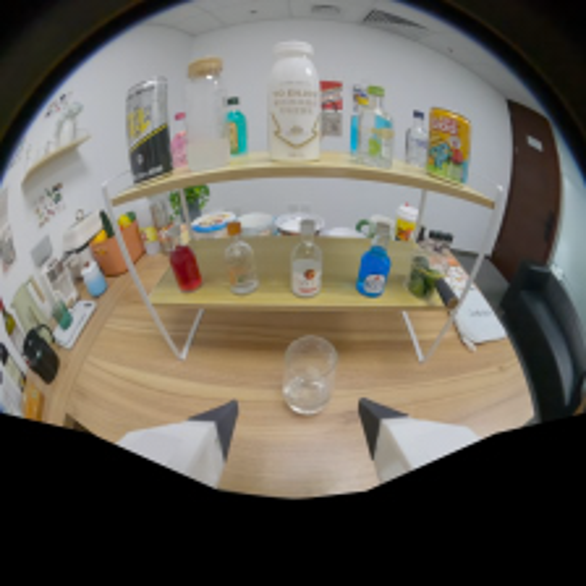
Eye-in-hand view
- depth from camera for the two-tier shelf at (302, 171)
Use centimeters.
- 18.3 centimeters
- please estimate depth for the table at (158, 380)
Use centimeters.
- 36.3 centimeters
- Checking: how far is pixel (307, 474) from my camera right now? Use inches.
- 9.9 inches
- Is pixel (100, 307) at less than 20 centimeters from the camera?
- no
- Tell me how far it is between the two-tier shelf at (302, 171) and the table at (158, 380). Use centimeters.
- 42.6 centimeters
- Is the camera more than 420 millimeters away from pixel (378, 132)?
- no
